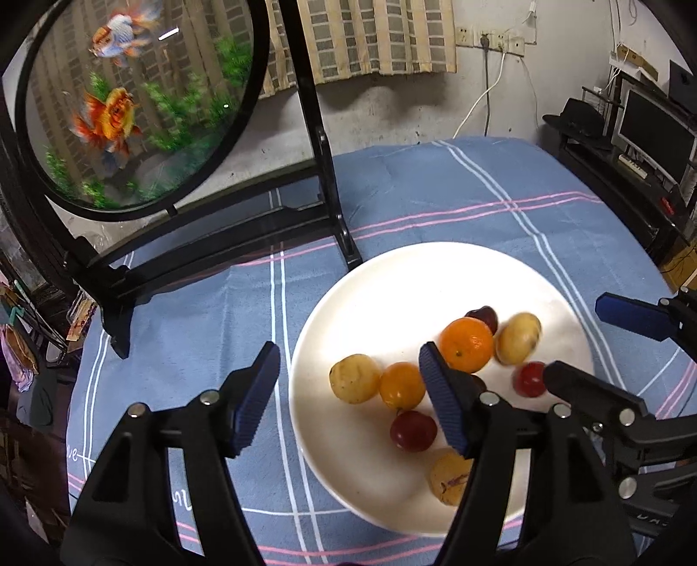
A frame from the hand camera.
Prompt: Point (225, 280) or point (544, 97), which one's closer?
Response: point (225, 280)

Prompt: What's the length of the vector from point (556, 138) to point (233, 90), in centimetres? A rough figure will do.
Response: 127

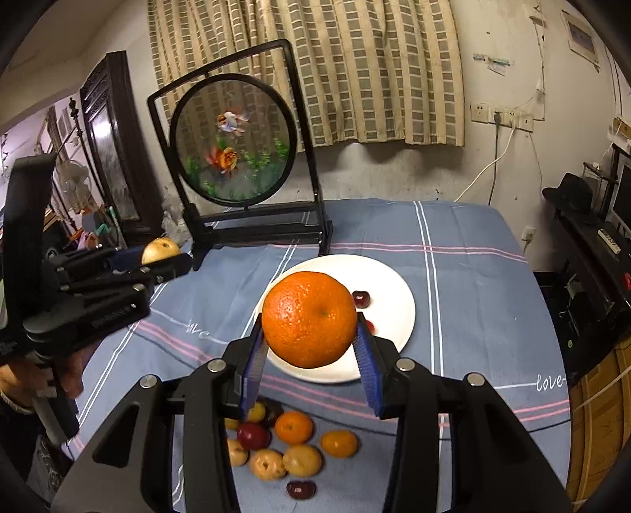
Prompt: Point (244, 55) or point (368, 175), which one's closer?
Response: point (244, 55)

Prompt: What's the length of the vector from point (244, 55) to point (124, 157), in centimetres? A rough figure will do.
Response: 136

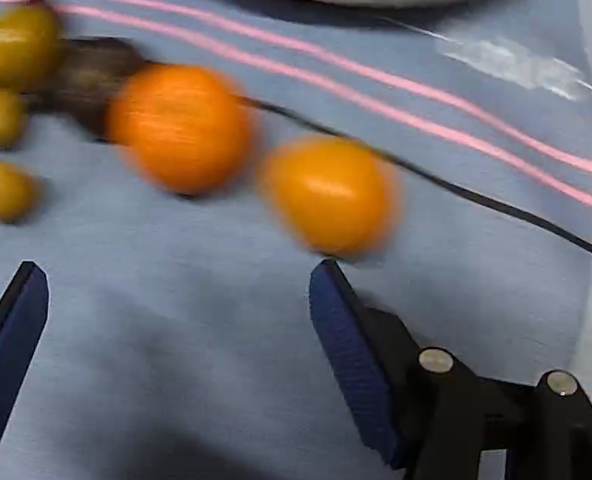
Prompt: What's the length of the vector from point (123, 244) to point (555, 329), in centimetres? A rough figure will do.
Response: 16

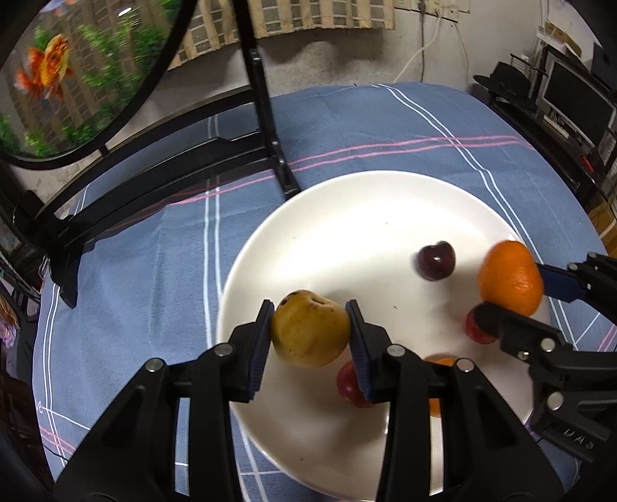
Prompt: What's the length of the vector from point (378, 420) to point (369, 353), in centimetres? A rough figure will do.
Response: 9

